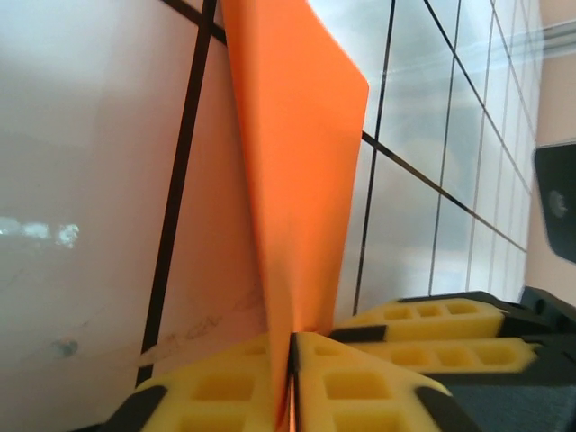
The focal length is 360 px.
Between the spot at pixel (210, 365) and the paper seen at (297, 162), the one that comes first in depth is the spot at pixel (210, 365).
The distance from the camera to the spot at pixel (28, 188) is 0.065 metres.
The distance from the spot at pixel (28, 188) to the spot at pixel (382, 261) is 0.151 metres.
